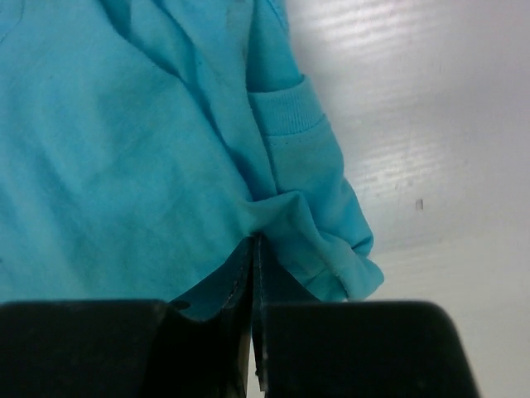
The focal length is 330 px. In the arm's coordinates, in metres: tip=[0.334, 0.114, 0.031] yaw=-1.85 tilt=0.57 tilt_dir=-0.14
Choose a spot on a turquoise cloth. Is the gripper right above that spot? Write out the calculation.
Turquoise cloth: at (166, 134)
Where the gripper would land: (256, 241)
Offset right in the picture ≈ -0.035 m
Offset up in the picture ≈ 0.049 m
Picture right, in the arm's axes = (cos(yaw), sin(yaw)) = (cos(-1.85), sin(-1.85)) = (-0.276, -0.961)
Picture up, in the arm's axes = (-sin(yaw), cos(yaw)) = (0.961, -0.276)
Move = offset right · picture right + offset up · picture up = -0.035 · (-0.276, -0.961) + 0.049 · (0.961, -0.276) = (0.057, 0.020) m
Target = tip + move = (0.334, 0.114) + (0.057, 0.020) = (0.391, 0.134) m
Distance to move = √(0.057² + 0.020²) = 0.060 m
Lined up (within 0.02 m)? 0.060 ≥ 0.02, so no
